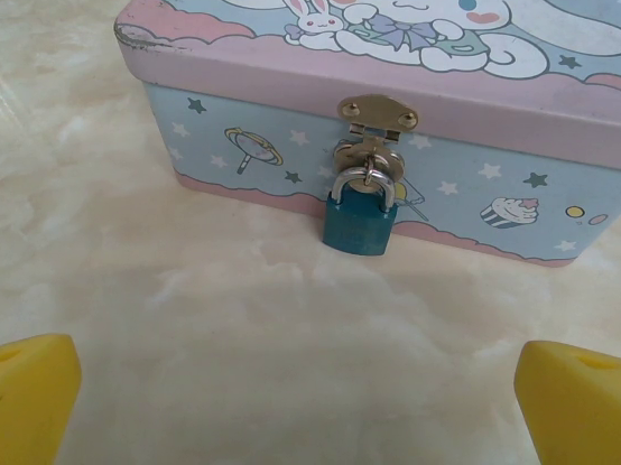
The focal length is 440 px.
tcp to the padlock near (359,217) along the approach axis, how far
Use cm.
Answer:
6.7 cm along the approach axis.
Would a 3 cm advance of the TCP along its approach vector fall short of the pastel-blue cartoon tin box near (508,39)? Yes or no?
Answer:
yes
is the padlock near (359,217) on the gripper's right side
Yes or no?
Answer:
yes
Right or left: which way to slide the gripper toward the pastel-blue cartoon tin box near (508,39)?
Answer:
It's right for the pastel-blue cartoon tin box near (508,39).
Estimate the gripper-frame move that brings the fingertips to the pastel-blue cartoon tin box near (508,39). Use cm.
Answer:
In the end effector's frame, the offset from the fingertips to the pastel-blue cartoon tin box near (508,39) is 6.2 cm to the right, 5.8 cm up and 6.8 cm forward.
